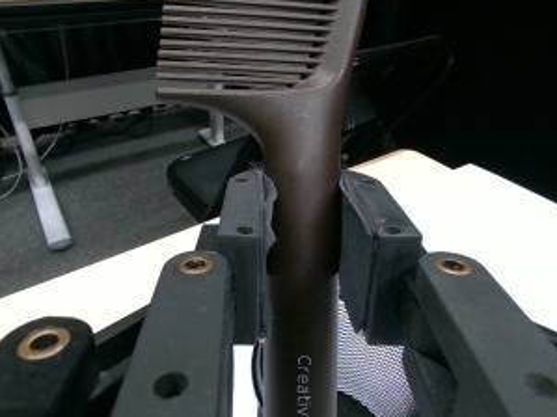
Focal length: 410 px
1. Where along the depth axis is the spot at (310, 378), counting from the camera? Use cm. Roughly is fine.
10 centimetres
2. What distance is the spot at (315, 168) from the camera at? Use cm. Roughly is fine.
10 centimetres
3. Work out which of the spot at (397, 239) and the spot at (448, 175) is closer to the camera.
the spot at (397, 239)
